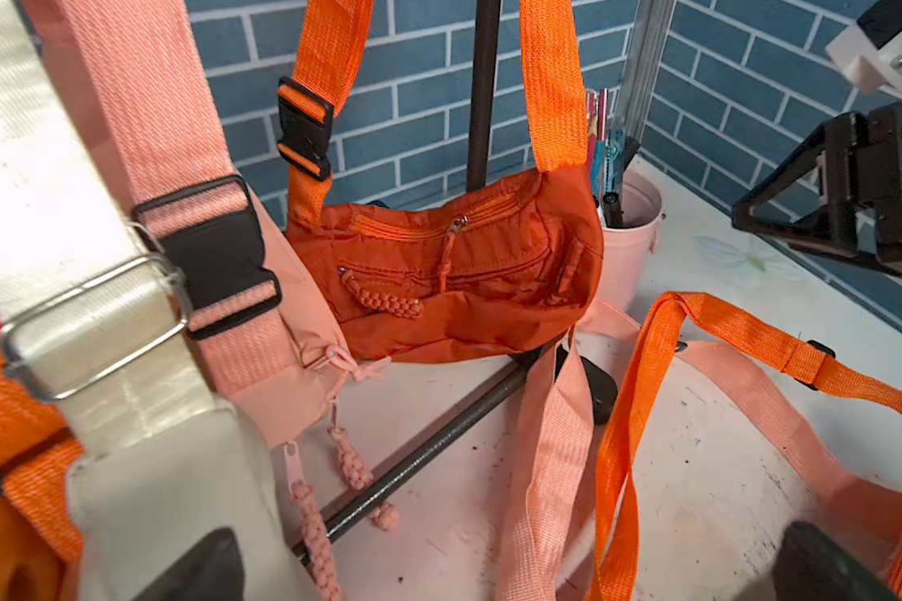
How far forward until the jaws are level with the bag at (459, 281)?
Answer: 30.9 centimetres
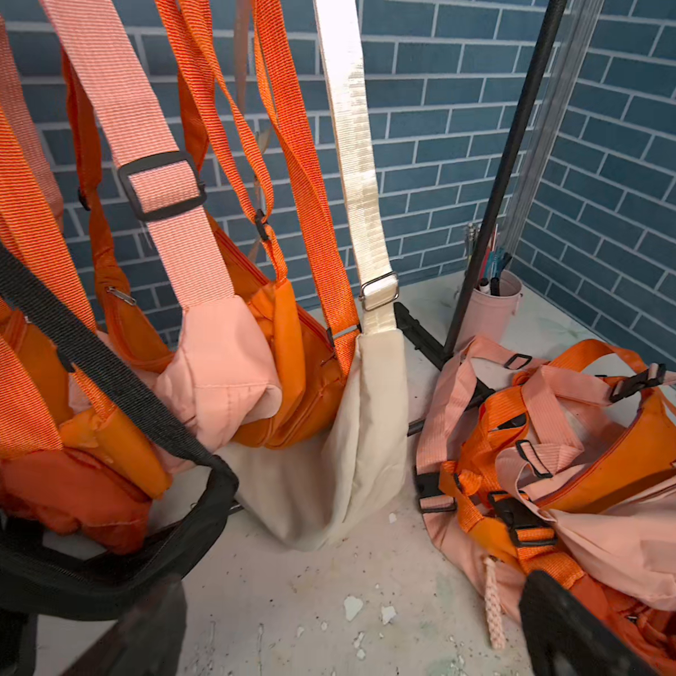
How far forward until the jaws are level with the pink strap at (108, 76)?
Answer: 18.4 centimetres
